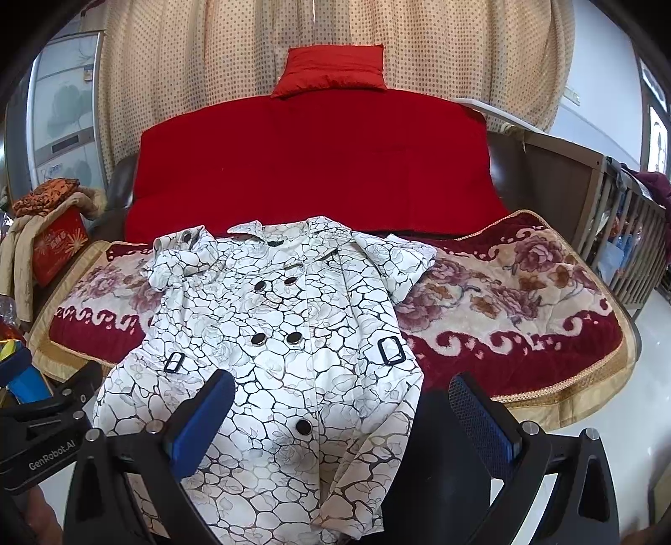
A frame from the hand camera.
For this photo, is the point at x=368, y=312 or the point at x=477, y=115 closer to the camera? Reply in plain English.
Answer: The point at x=368, y=312 sits closer.
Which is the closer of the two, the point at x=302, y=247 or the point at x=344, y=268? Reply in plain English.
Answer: It's the point at x=344, y=268.
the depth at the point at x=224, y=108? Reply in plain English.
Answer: It's about 68.0 centimeters away.
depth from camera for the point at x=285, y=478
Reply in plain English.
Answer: It's roughly 26.8 centimeters from the lens.
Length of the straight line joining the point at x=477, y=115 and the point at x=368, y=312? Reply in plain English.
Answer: Approximately 89.4 centimeters.
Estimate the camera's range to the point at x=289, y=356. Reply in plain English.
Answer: The point at x=289, y=356 sits about 33.7 centimeters away.
